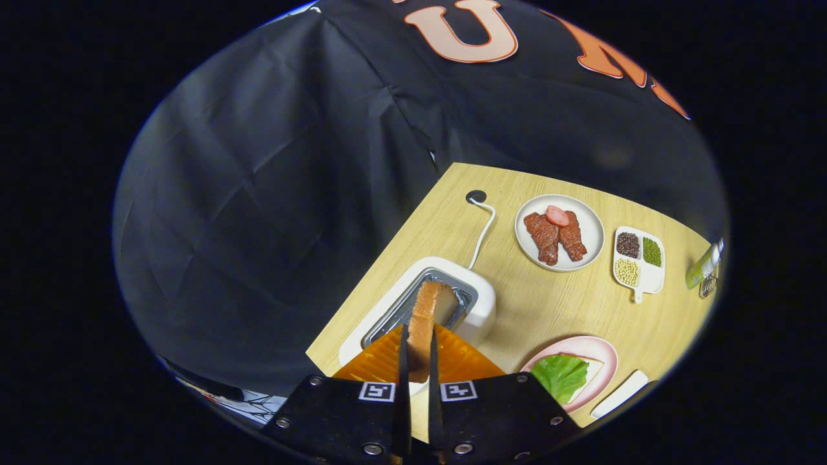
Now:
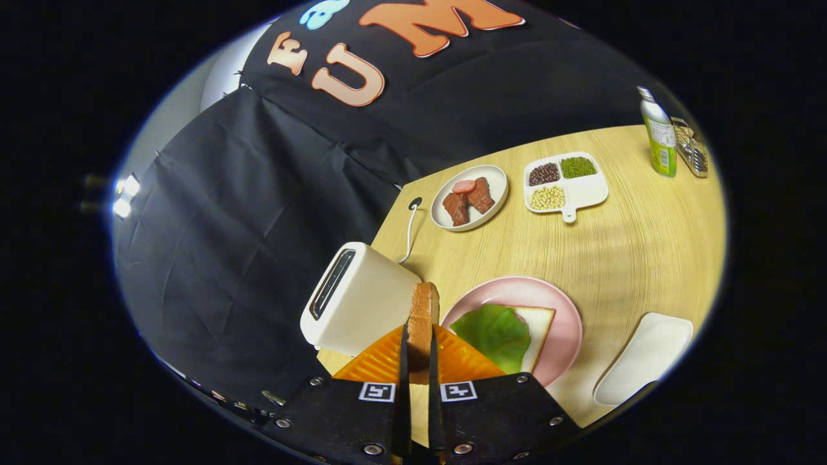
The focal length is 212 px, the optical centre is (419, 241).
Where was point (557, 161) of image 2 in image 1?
[640, 237]
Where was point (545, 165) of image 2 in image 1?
[631, 235]
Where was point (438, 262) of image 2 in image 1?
[513, 293]
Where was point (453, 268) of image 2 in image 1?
[532, 307]
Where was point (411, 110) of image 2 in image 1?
[515, 93]
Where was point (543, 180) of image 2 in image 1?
[628, 251]
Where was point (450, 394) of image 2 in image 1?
on the gripper
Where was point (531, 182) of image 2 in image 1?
[618, 248]
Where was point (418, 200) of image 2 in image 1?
[480, 194]
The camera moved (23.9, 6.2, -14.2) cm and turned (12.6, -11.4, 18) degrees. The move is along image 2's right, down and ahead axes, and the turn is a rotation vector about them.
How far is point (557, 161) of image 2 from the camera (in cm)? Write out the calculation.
Same point in image 1: (640, 237)
Lens distortion: too large to triangulate
Depth by eye ≈ 32.8 cm
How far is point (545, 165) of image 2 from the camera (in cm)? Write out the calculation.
Same point in image 1: (631, 235)
Lens distortion: too large to triangulate
Depth by eye ≈ 34.9 cm
